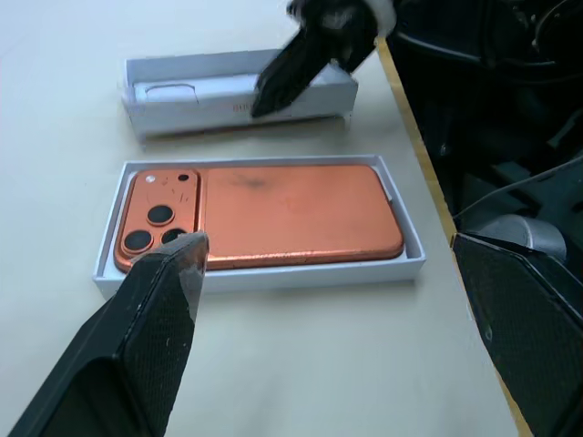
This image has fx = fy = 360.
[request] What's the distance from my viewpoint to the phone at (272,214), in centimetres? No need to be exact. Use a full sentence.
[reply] The phone at (272,214) is at a depth of 21 centimetres.
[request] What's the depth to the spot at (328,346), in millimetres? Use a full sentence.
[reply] From the viewpoint of this photo, the spot at (328,346) is 178 millimetres away.
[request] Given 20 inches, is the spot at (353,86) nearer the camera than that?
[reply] yes
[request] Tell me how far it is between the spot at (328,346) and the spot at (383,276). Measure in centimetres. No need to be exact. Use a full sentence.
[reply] The straight-line distance between the spot at (328,346) and the spot at (383,276) is 5 centimetres.
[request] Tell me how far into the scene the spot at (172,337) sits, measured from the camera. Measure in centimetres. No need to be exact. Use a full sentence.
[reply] Looking through the camera, the spot at (172,337) is about 7 centimetres away.
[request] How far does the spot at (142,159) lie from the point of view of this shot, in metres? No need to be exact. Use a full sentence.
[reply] Looking through the camera, the spot at (142,159) is about 0.25 metres away.
